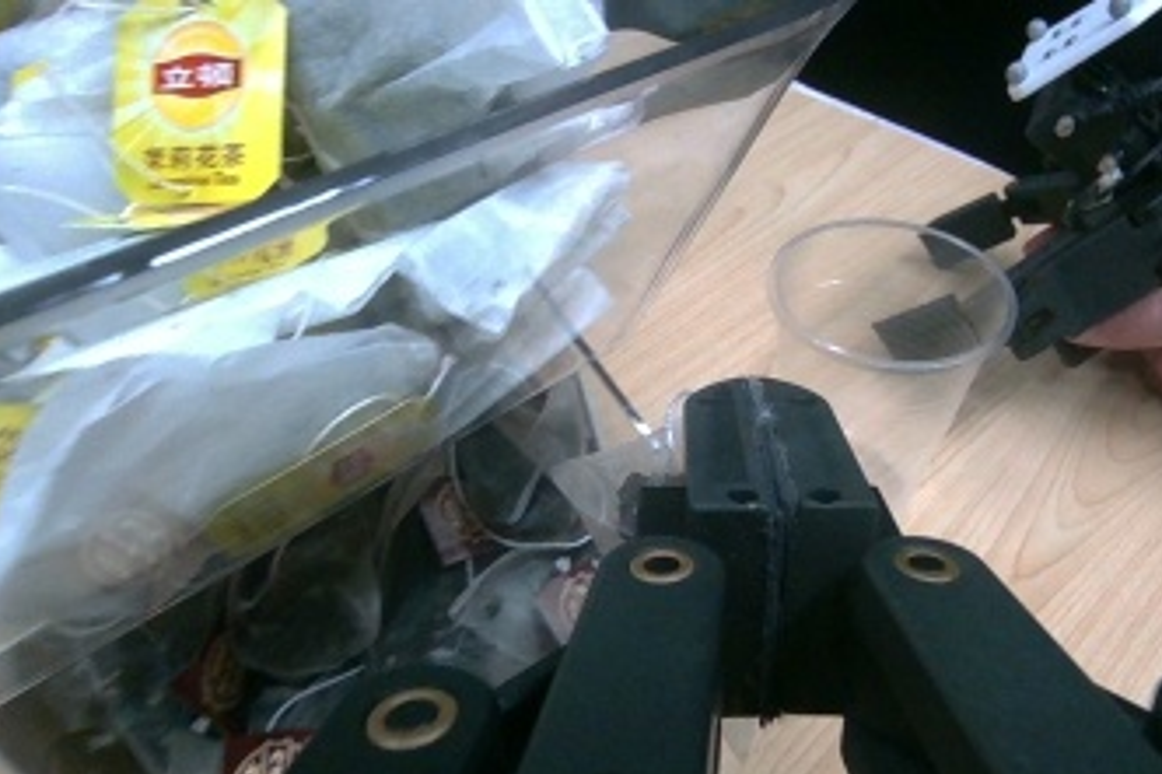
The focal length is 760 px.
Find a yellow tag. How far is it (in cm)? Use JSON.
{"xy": [201, 50], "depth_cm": 11.6}
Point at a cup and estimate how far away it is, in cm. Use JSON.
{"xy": [894, 299], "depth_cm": 25.4}
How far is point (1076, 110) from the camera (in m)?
0.243
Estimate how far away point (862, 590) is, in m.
0.075
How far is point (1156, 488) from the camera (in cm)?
28.3
